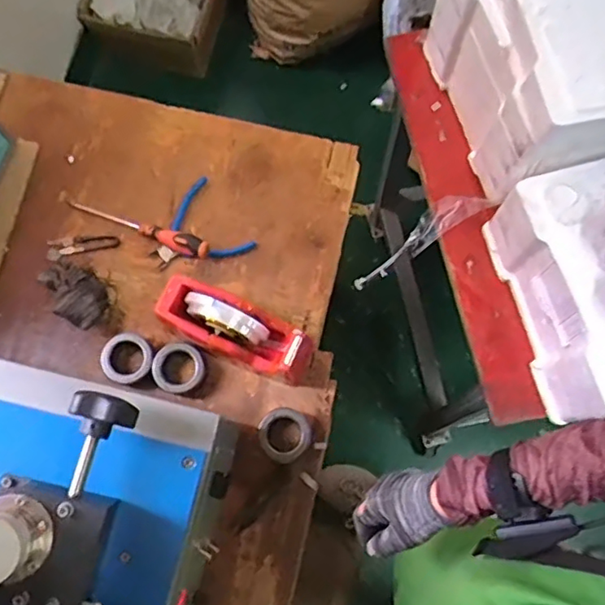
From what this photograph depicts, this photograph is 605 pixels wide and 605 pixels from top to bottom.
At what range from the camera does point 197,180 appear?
2.820 ft

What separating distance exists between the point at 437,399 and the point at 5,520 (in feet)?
2.873

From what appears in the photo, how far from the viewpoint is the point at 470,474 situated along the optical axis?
21.56 inches

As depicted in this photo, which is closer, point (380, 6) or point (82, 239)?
point (82, 239)

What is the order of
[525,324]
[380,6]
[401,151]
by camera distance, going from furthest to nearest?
[380,6], [401,151], [525,324]

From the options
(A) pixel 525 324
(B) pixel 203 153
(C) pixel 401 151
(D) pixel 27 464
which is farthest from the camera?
(C) pixel 401 151

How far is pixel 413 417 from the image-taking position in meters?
1.289

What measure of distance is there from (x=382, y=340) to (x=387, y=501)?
0.902m

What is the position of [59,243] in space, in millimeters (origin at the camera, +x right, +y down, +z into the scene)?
(-348, -84, 854)

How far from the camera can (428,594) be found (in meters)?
0.749

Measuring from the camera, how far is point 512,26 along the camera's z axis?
0.667 metres

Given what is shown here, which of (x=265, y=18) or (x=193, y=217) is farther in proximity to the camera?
(x=265, y=18)

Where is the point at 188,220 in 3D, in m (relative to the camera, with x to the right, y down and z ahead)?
(-0.167, -0.120, 0.873)

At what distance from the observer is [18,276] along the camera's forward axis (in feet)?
2.747

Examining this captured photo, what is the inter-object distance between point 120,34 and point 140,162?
2.453ft

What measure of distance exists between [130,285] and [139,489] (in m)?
0.338

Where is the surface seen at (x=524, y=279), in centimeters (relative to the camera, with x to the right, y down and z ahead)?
(29.0, -3.0, 77.7)

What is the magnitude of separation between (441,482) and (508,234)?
1.157 feet

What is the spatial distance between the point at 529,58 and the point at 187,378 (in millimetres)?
565

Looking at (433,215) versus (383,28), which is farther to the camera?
(383,28)

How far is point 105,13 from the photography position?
1.472 metres

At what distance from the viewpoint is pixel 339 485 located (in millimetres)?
1321

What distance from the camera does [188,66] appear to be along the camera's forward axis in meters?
1.476
